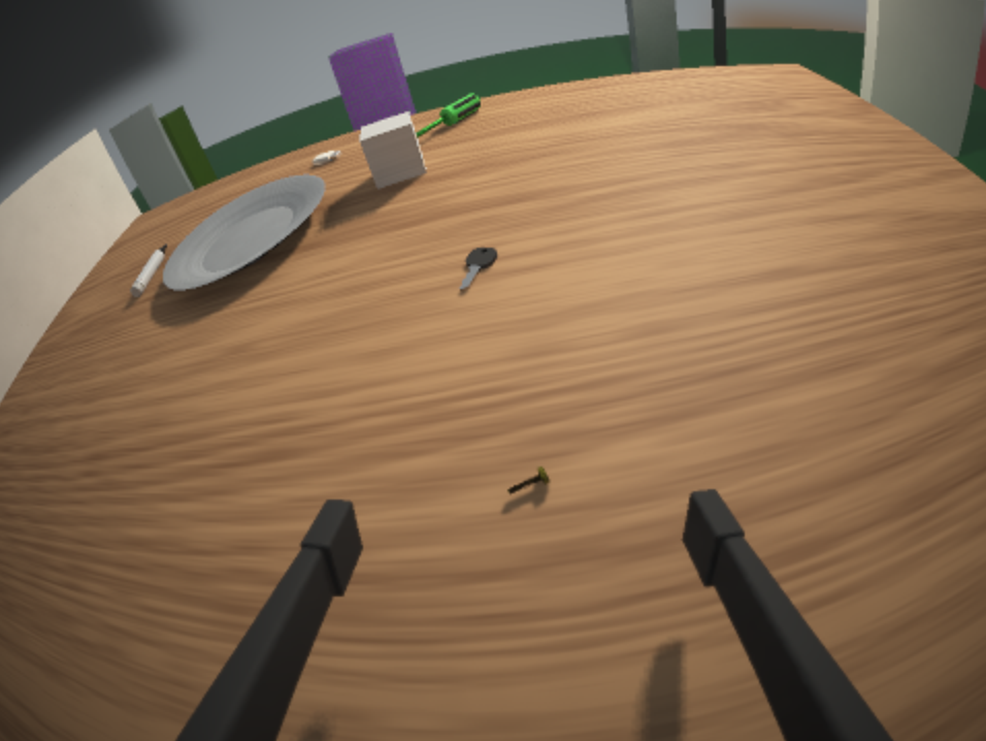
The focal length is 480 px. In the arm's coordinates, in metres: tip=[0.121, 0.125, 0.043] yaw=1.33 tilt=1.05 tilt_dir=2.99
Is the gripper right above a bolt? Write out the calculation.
Bolt: pixel (533, 479)
Spot straight below the gripper: (540, 564)
Error right in the picture ≈ 0.000 m
Error up in the picture ≈ 0.033 m
Picture right, in the arm's axes = (cos(yaw), sin(yaw)) = (cos(1.33), sin(1.33)) = (0.238, 0.971)
Picture up, in the arm's axes = (-sin(yaw), cos(yaw)) = (-0.971, 0.238)
Move = error right × picture right + error up × picture up = 0.000 × (0.238, 0.971) + 0.033 × (-0.971, 0.238) = (-0.032, 0.008) m
Target = tip + move = (0.121, 0.125) + (-0.032, 0.008) = (0.089, 0.133) m
Length of the move = √((-0.032)² + 0.008²) = 0.033 m
Lined up (within 0.02 m)? 0.033 ≥ 0.02, so no
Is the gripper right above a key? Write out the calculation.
Key: pixel (477, 263)
Spot straight below the gripper: (540, 564)
Error right in the picture ≈ -0.028 m
Error up in the picture ≈ 0.180 m
Picture right, in the arm's axes = (cos(yaw), sin(yaw)) = (cos(1.33), sin(1.33)) = (0.238, 0.971)
Picture up, in the arm's axes = (-sin(yaw), cos(yaw)) = (-0.971, 0.238)
Move = error right × picture right + error up × picture up = -0.028 × (0.238, 0.971) + 0.180 × (-0.971, 0.238) = (-0.181, 0.016) m
Target = tip + move = (0.121, 0.125) + (-0.181, 0.016) = (-0.060, 0.141) m
Length of the move = √((-0.181)² + 0.016²) = 0.182 m
Lined up (within 0.02 m)? 0.182 ≥ 0.02, so no
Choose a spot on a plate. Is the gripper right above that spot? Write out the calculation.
Plate: pixel (242, 232)
Spot straight below the gripper: (540, 564)
Error right in the picture ≈ -0.271 m
Error up in the picture ≈ 0.306 m
Picture right, in the arm's axes = (cos(yaw), sin(yaw)) = (cos(1.33), sin(1.33)) = (0.238, 0.971)
Picture up, in the arm's axes = (-sin(yaw), cos(yaw)) = (-0.971, 0.238)
Move = error right × picture right + error up × picture up = -0.271 × (0.238, 0.971) + 0.306 × (-0.971, 0.238) = (-0.362, -0.190) m
Target = tip + move = (0.121, 0.125) + (-0.362, -0.190) = (-0.241, -0.065) m
Length of the move = √((-0.362)² + (-0.190)²) = 0.409 m
Lined up (within 0.02 m)? 0.409 ≥ 0.02, so no
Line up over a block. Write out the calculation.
Block: pixel (392, 149)
Spot straight below the gripper: (540, 564)
Error right in the picture ≈ -0.104 m
Error up in the picture ≈ 0.333 m
Picture right, in the arm's axes = (cos(yaw), sin(yaw)) = (cos(1.33), sin(1.33)) = (0.238, 0.971)
Picture up, in the arm's axes = (-sin(yaw), cos(yaw)) = (-0.971, 0.238)
Move = error right × picture right + error up × picture up = -0.104 × (0.238, 0.971) + 0.333 × (-0.971, 0.238) = (-0.348, -0.022) m
Target = tip + move = (0.121, 0.125) + (-0.348, -0.022) = (-0.227, 0.103) m
Length of the move = √((-0.348)² + (-0.022)²) = 0.349 m
Lined up already (within 0.02 m)? 0.349 ≥ 0.02, so no
